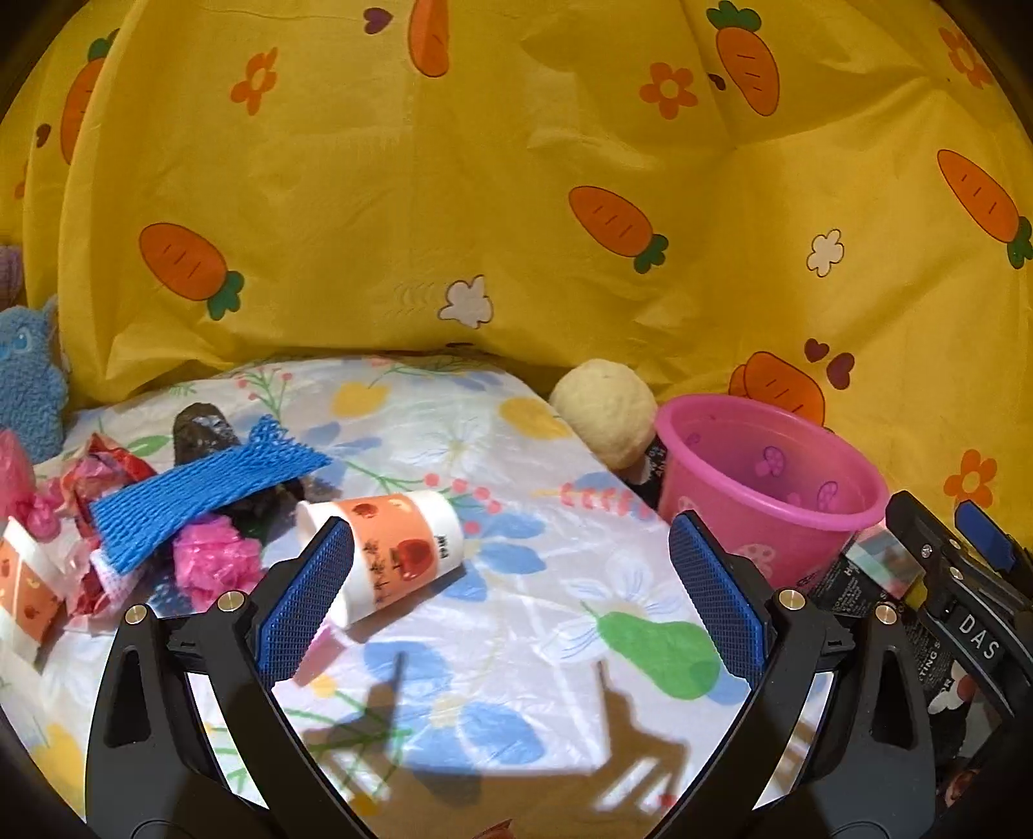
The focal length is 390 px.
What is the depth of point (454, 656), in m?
0.183
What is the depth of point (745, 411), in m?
0.392
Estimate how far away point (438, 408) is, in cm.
38.8
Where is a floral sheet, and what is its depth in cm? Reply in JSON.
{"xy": [535, 652], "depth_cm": 19.1}
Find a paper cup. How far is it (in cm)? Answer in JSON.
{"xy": [394, 549], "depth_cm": 18.3}
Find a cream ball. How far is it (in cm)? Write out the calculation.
Pixel: (603, 410)
Opposite edges: (575, 368), (647, 448)
Size in pixels = √((647 − 575)² + (448 − 368)²) = 108 px
Real size ≈ 13.5 cm
Depth = focal length × real size / size in pixels = 390 × 13.5 / 108 = 48.8 cm
